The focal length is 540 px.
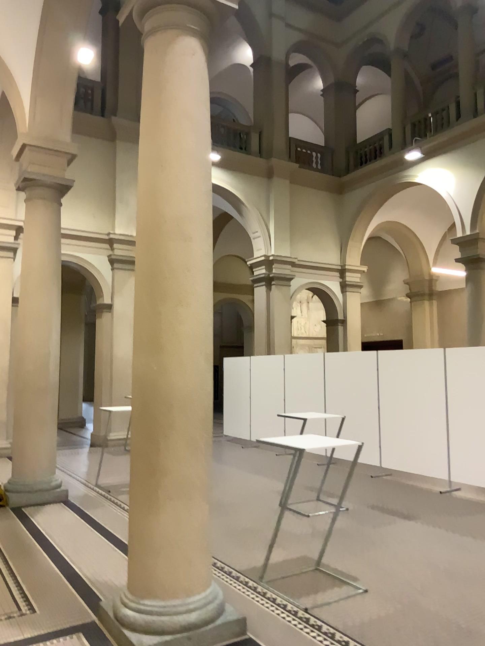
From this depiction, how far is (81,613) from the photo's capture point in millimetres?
3623

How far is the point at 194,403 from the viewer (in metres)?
3.37

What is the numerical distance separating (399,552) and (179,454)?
2547 mm

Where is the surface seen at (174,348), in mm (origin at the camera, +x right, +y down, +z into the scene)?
(-421, 202, 3361)

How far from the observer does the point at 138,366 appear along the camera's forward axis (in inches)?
136

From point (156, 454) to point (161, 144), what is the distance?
2.00 meters

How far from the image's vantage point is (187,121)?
3520mm

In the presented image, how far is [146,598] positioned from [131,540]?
1.15 ft

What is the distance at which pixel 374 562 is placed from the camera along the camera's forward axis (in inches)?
176

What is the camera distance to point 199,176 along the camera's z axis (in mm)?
3492

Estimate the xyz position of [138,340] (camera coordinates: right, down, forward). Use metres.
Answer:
(-0.66, 0.16, 3.47)

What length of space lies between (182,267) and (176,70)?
133 centimetres

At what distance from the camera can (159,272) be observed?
3418 millimetres

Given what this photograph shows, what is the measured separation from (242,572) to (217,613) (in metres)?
1.06

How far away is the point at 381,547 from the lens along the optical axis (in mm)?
4824

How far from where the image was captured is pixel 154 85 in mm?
3662

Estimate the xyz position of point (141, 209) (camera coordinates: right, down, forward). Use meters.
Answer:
(-0.66, -0.70, 3.55)
